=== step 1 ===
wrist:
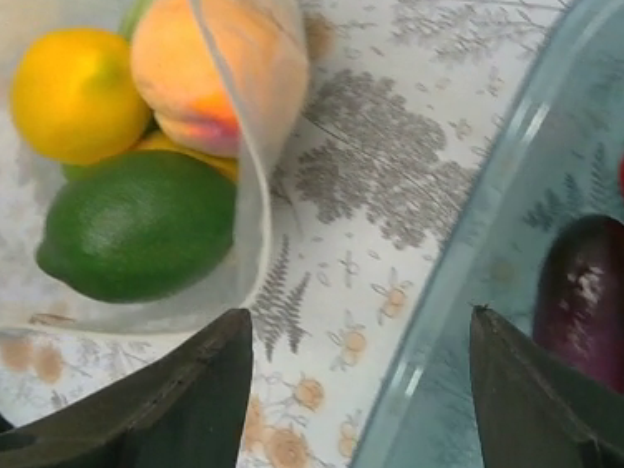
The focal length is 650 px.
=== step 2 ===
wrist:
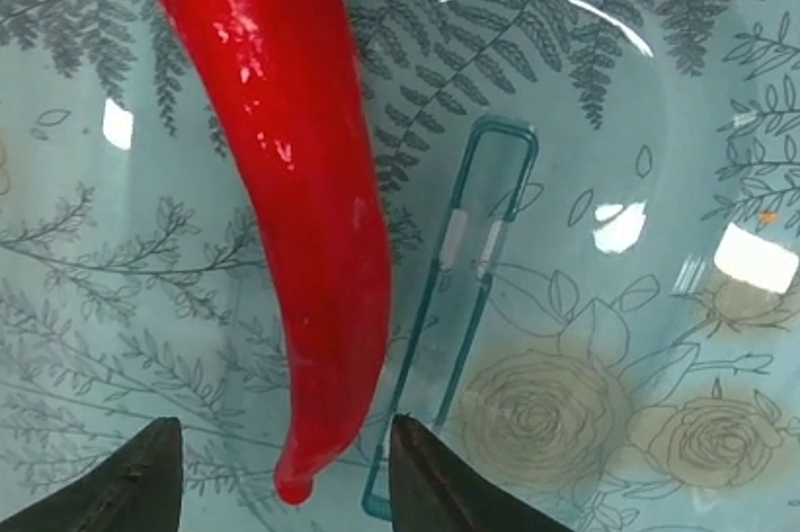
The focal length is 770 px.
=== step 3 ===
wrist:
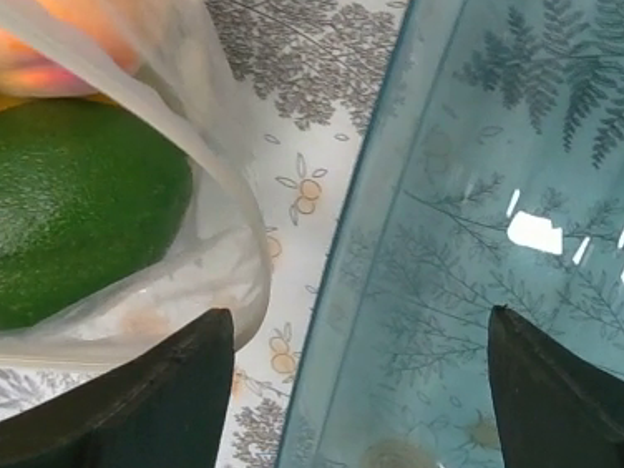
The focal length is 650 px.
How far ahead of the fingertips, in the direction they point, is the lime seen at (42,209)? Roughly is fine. About 4cm
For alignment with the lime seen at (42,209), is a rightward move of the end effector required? Nope
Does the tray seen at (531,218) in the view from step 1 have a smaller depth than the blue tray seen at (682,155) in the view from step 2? Nope
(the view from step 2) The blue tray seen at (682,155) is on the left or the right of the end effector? Right
